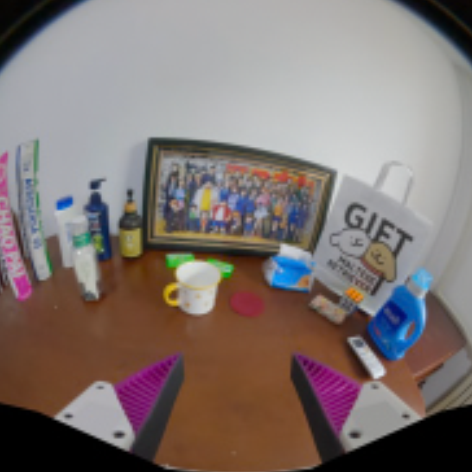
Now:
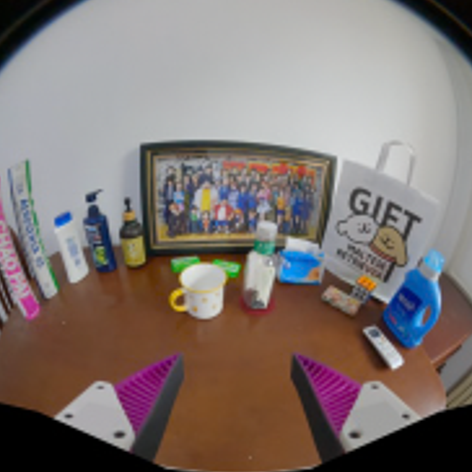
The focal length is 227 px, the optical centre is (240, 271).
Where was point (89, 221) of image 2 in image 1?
[90, 208]
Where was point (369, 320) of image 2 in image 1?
[354, 330]
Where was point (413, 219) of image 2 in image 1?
[405, 237]
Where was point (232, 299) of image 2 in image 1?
[223, 298]
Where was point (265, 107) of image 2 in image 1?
[274, 116]
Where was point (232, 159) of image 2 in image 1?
[235, 162]
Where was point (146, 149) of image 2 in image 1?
[154, 143]
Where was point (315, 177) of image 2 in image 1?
[313, 188]
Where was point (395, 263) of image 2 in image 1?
[384, 278]
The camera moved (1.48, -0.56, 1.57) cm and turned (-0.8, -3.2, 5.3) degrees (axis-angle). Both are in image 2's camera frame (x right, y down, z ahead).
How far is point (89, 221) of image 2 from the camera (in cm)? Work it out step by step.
Match in image 1: (90, 208)
Lens distortion: too large to triangulate
Depth ≈ 48.6 cm
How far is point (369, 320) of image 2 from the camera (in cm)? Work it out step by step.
Match in image 1: (354, 330)
Lens distortion: too large to triangulate
Depth ≈ 51.4 cm
